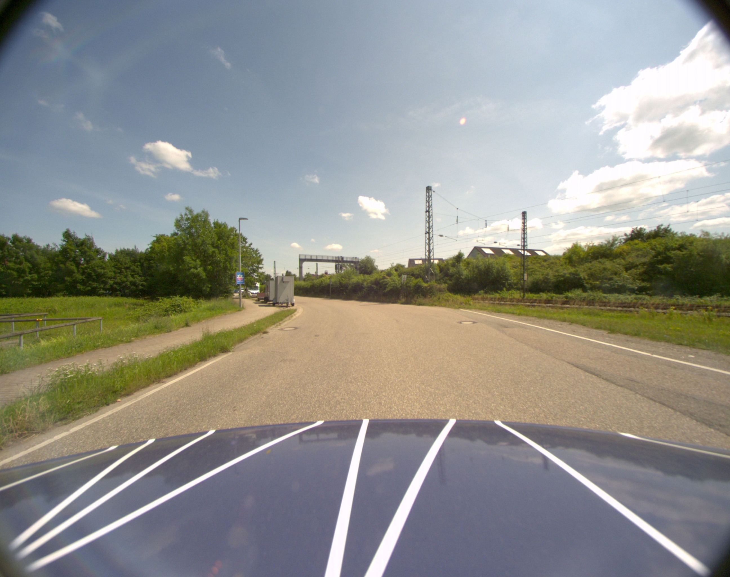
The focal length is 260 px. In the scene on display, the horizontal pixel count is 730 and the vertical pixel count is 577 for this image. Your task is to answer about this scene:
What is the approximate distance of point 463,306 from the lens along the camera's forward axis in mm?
17104

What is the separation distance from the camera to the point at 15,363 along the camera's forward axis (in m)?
6.28

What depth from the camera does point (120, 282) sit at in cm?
4146

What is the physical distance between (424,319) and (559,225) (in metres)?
22.3

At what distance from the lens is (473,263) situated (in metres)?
42.1

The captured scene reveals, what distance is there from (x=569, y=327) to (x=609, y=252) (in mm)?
32064

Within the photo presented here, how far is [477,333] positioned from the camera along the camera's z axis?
28.1 ft

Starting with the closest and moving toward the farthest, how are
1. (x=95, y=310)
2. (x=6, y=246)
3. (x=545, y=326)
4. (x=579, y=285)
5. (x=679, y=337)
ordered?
(x=679, y=337) → (x=545, y=326) → (x=95, y=310) → (x=579, y=285) → (x=6, y=246)

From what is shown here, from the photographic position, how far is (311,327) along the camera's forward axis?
1127 cm

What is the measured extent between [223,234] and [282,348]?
24421 millimetres

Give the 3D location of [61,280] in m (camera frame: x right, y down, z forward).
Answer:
(-41.77, -1.50, 35.13)

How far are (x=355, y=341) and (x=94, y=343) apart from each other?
8109 mm

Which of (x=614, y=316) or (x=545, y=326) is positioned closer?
(x=545, y=326)

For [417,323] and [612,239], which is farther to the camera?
[612,239]

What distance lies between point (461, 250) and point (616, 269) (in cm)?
2327

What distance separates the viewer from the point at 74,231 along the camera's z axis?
121 feet

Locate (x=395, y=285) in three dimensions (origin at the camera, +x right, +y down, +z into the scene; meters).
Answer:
(2.71, -0.57, 23.74)

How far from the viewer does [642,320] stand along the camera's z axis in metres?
11.9

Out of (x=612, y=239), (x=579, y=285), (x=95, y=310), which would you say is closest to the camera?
(x=95, y=310)

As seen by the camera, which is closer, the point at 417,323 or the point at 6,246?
the point at 417,323

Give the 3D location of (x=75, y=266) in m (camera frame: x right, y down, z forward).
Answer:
(-40.57, -3.51, 35.80)

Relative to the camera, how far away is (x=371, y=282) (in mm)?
29190

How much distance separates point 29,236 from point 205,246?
3561 centimetres
